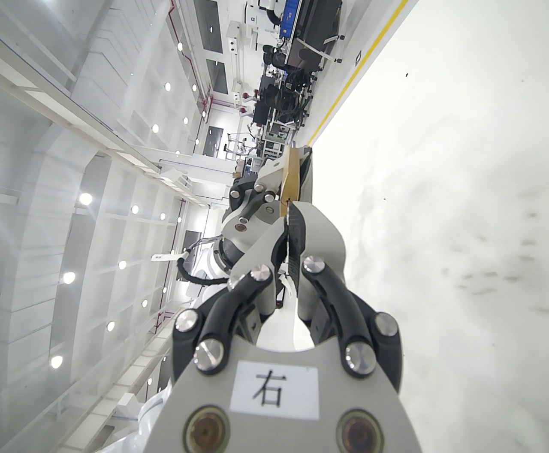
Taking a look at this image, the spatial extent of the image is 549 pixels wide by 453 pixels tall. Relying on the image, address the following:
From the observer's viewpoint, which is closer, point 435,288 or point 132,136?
point 435,288

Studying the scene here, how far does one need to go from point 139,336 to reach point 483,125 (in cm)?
683.6

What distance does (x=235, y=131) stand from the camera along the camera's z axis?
6541 millimetres

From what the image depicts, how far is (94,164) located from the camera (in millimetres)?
3223

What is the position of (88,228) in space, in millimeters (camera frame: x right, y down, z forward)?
(-3261, 225, 3265)

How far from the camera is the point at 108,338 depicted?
398.0cm

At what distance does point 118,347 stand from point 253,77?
25.707 ft

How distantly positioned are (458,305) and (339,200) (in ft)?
0.848

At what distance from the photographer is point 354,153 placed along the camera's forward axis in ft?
1.172

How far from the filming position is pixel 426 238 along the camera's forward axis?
7.49 inches

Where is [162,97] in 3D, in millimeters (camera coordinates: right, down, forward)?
(-2720, -2738, 4552)

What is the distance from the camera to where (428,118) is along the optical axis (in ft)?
0.679

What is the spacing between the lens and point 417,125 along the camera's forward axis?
22.1 centimetres

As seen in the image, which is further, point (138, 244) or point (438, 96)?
point (138, 244)

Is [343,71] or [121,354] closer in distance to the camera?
[343,71]

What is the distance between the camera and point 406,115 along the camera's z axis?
0.794 feet

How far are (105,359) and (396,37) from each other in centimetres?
619.7
